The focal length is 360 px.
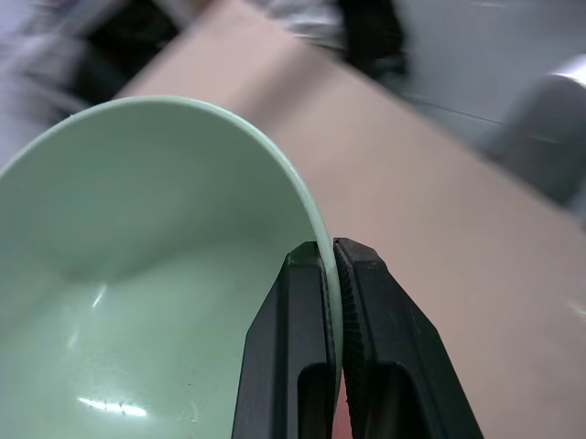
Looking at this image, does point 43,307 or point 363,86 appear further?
point 363,86

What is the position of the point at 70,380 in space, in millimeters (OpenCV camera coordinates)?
(-82, 59, 132)

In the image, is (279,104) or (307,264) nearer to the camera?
(307,264)

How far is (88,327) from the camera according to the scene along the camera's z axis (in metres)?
0.14

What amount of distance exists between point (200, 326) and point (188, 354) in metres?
0.01

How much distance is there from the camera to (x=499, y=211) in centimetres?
20.9

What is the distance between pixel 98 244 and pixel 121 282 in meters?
0.02

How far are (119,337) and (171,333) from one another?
0.02 metres

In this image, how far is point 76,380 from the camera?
13.2cm

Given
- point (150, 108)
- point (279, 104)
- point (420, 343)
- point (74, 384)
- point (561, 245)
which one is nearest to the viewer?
point (420, 343)

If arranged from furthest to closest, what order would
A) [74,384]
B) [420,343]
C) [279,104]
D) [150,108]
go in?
[279,104] → [74,384] → [150,108] → [420,343]

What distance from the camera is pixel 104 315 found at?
0.454ft

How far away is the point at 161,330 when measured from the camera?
0.13 m

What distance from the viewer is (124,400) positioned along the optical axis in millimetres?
128

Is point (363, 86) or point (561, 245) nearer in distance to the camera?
point (561, 245)

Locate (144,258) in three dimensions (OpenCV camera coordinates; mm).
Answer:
(-56, 14, 136)

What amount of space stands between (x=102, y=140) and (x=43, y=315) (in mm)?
74

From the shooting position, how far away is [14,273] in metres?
0.13

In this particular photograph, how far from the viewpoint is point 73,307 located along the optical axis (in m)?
0.14

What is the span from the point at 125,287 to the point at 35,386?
46 millimetres

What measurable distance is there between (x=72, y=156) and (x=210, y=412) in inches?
3.70

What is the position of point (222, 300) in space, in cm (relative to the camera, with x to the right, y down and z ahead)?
(-2.4, 2.7, 12.3)

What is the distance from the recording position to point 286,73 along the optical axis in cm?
38.8
